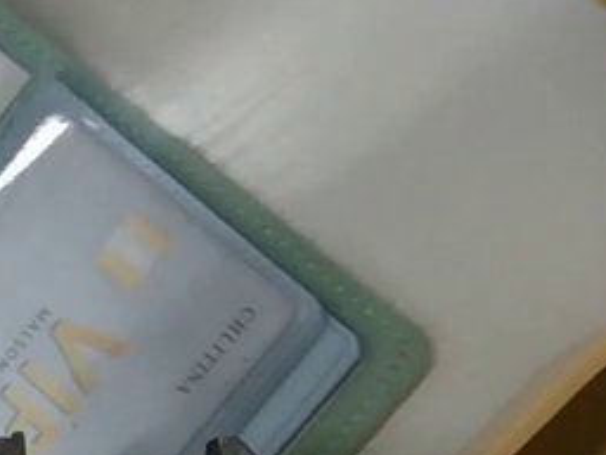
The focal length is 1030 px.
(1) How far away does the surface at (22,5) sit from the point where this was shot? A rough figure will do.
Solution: 19 cm
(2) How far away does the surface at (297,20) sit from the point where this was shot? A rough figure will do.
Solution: 18 cm
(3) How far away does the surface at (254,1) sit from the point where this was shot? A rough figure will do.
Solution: 18 cm
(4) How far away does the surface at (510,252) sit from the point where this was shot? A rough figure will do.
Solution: 17 cm
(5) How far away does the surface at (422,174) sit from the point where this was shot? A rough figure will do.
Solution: 18 cm
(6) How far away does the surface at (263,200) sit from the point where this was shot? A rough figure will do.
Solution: 18 cm
